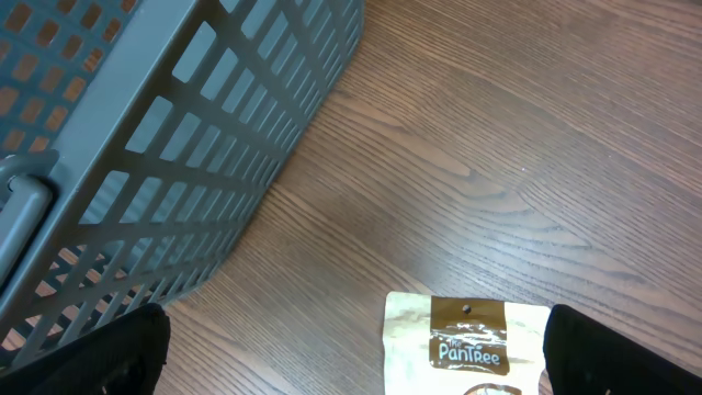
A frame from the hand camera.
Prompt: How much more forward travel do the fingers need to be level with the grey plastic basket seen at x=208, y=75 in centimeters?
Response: 10.1

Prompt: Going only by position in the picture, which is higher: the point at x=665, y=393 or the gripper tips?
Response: The gripper tips.

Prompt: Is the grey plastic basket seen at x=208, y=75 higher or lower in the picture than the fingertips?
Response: Higher.

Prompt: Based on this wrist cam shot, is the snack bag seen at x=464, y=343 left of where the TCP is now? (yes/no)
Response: No.

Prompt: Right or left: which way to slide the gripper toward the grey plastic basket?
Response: left

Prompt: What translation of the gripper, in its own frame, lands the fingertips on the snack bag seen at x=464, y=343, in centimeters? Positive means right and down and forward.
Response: [10.8, 20.4, 17.5]

